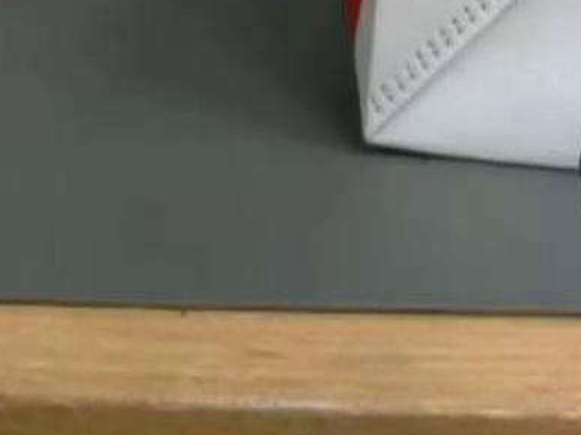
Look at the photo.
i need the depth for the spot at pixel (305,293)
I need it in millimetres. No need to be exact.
184 millimeters
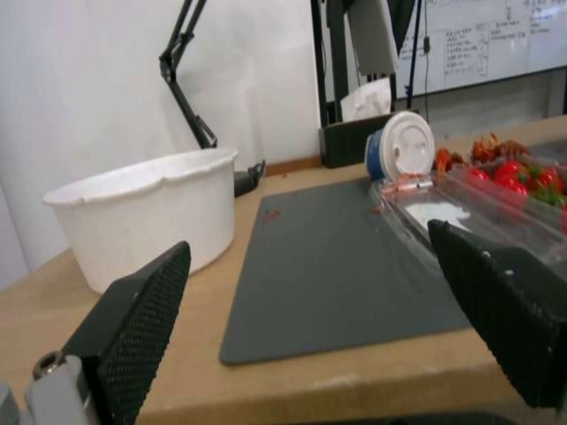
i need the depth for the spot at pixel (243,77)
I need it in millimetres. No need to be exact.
775 millimeters
